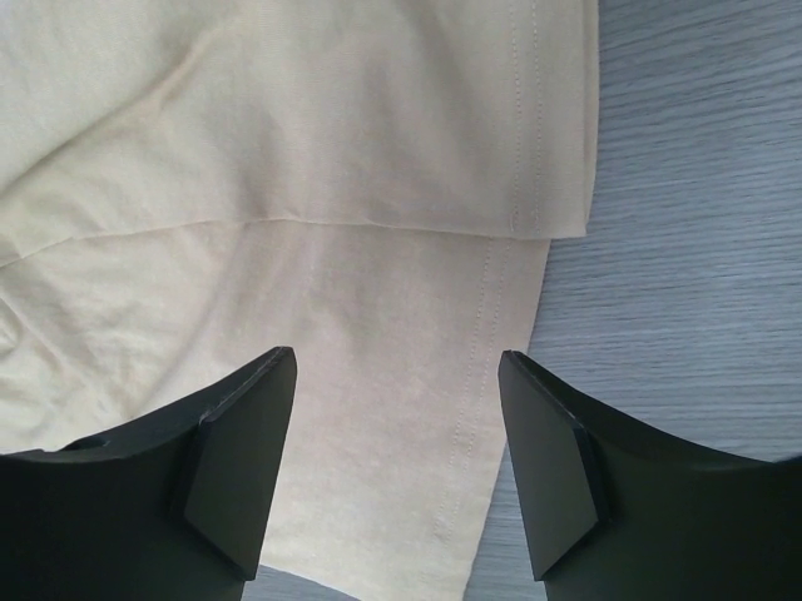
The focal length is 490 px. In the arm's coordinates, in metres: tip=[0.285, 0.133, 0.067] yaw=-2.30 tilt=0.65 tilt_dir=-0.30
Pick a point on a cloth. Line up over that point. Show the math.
Cloth: pixel (343, 180)
Going straight down, the gripper lands at: (435, 308)
Offset right in the image ≈ -0.037 m
Offset up in the image ≈ 0.050 m
Image right, in the arm's axes = (cos(yaw), sin(yaw)) = (cos(-2.30), sin(-2.30)) = (-0.666, -0.746)
Image up, in the arm's axes = (-sin(yaw), cos(yaw)) = (0.746, -0.666)
Move = offset right · image right + offset up · image up = -0.037 · (-0.666, -0.746) + 0.050 · (0.746, -0.666) = (0.062, -0.006) m
New position = tip + move = (0.285, 0.133) + (0.062, -0.006) = (0.347, 0.127) m
Distance to move = √(0.062² + (-0.006)²) = 0.062 m
Lined up already (within 0.02 m)? 0.062 ≥ 0.02, so no
